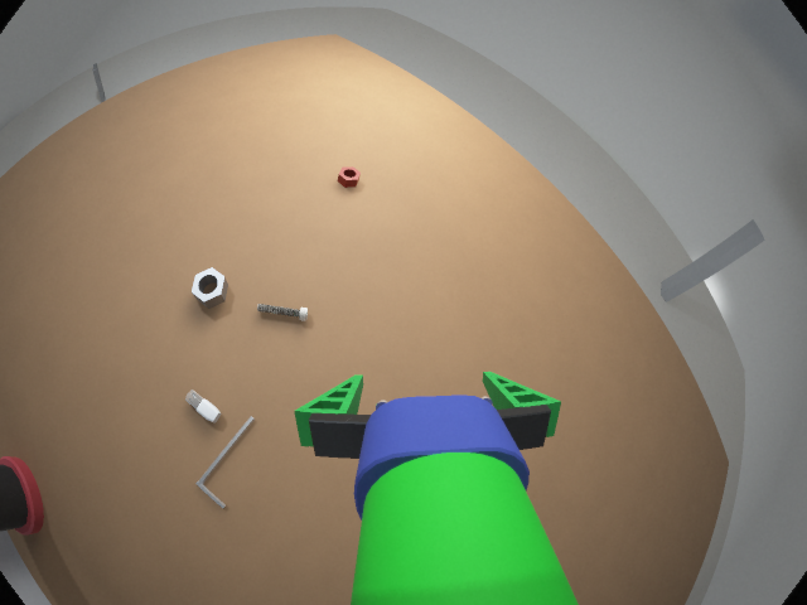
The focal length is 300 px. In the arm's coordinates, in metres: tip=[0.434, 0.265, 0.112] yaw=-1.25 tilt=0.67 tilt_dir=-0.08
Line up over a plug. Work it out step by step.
Plug: pixel (203, 406)
Going straight down, the gripper lands at: (372, 404)
Offset right in the image ≈ -0.150 m
Offset up in the image ≈ -0.018 m
Image right, in the arm's axes = (cos(yaw), sin(yaw)) = (cos(-1.25), sin(-1.25)) = (0.315, -0.949)
Image up, in the arm's axes = (-sin(yaw), cos(yaw)) = (0.949, 0.315)
Move = offset right * image right + offset up * image up = -0.150 * (0.315, -0.949) + (-0.018) * (0.949, 0.315) = (-0.064, 0.137) m
New position = tip + move = (0.434, 0.265) + (-0.064, 0.137) = (0.370, 0.402) m
Distance to move = sqrt((-0.064)^2 + 0.137^2) = 0.151 m
Lined up to begin with (within 0.02 m)? 0.151 >= 0.02, so no
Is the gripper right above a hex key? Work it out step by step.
Hex key: pixel (220, 459)
Going straight down, the gripper lands at: (372, 404)
Offset right in the image ≈ -0.134 m
Offset up in the image ≈ -0.062 m
Image right, in the arm's axes = (cos(yaw), sin(yaw)) = (cos(-1.25), sin(-1.25)) = (0.315, -0.949)
Image up, in the arm's axes = (-sin(yaw), cos(yaw)) = (0.949, 0.315)
Move = offset right * image right + offset up * image up = -0.134 * (0.315, -0.949) + (-0.062) * (0.949, 0.315) = (-0.101, 0.108) m
New position = tip + move = (0.434, 0.265) + (-0.101, 0.108) = (0.333, 0.373) m
Distance to move = sqrt((-0.101)^2 + 0.108^2) = 0.148 m
Lined up (within 0.02 m)? 0.148 >= 0.02, so no
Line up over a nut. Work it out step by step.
Nut: pixel (206, 281)
Going straight down, the gripper lands at: (372, 404)
Offset right in the image ≈ -0.175 m
Offset up in the image ≈ 0.101 m
Image right, in the arm's axes = (cos(yaw), sin(yaw)) = (cos(-1.25), sin(-1.25)) = (0.315, -0.949)
Image up, in the arm's axes = (-sin(yaw), cos(yaw)) = (0.949, 0.315)
Move = offset right * image right + offset up * image up = -0.175 * (0.315, -0.949) + 0.101 * (0.949, 0.315) = (0.041, 0.198) m
New position = tip + move = (0.434, 0.265) + (0.041, 0.198) = (0.475, 0.463) m
Distance to move = sqrt(0.041^2 + 0.198^2) = 0.202 m
Lined up to begin with (within 0.02 m)? 0.202 >= 0.02, so no
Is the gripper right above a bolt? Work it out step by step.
Bolt: pixel (284, 310)
Going straight down, the gripper lands at: (372, 404)
Offset right in the image ≈ -0.088 m
Offset up in the image ≈ 0.080 m
Image right, in the arm's axes = (cos(yaw), sin(yaw)) = (cos(-1.25), sin(-1.25)) = (0.315, -0.949)
Image up, in the arm's axes = (-sin(yaw), cos(yaw)) = (0.949, 0.315)
Move = offset right * image right + offset up * image up = -0.088 * (0.315, -0.949) + 0.080 * (0.949, 0.315) = (0.048, 0.109) m
New position = tip + move = (0.434, 0.265) + (0.048, 0.109) = (0.482, 0.374) m
Distance to move = sqrt(0.048^2 + 0.109^2) = 0.119 m
Lined up (within 0.02 m)? 0.119 >= 0.02, so no
